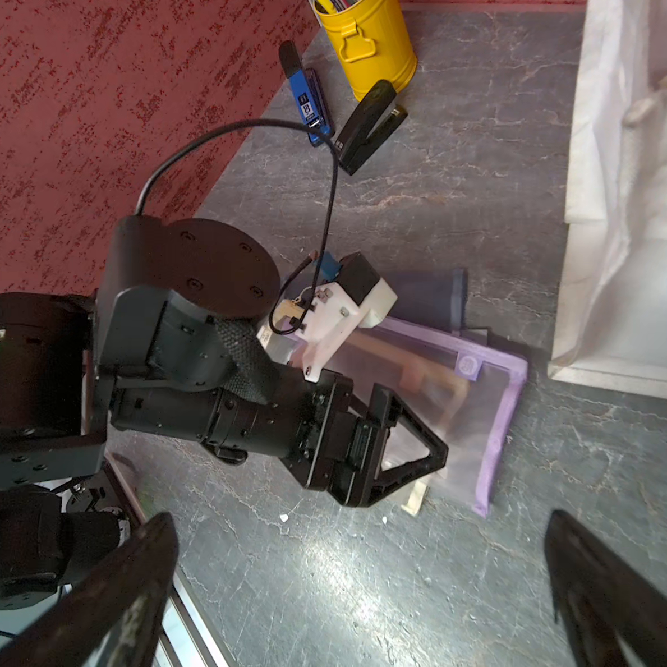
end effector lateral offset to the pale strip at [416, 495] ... 5.1 cm right
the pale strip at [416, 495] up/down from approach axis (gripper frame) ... 17.5 cm down
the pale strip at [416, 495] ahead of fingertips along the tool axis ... 16.3 cm
